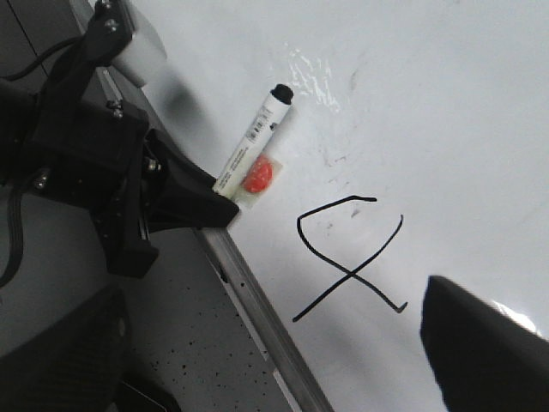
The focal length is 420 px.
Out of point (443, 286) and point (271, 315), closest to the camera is point (443, 286).
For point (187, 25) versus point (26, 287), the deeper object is point (26, 287).
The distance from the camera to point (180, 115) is 35.8 cm.
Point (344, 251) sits 27.3 cm from the camera.
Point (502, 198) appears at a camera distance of 22.5 cm.
